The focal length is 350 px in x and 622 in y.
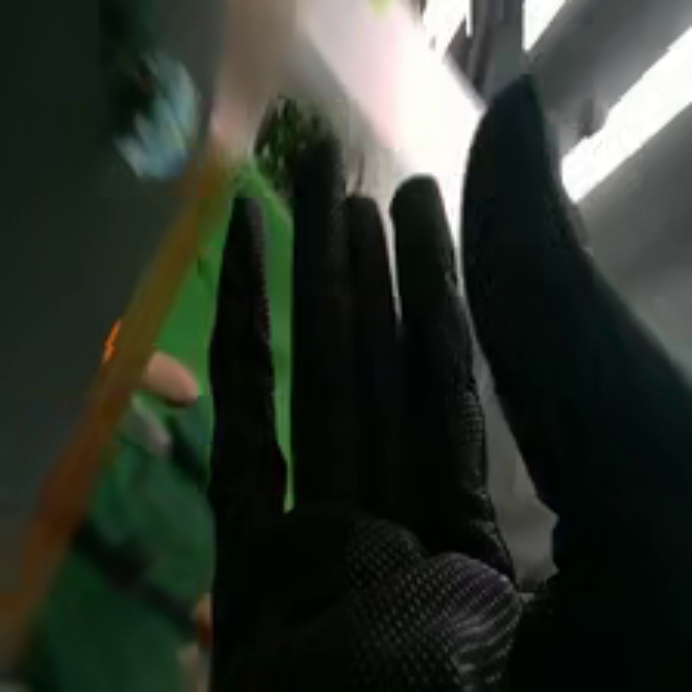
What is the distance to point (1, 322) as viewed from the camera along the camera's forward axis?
179 mm
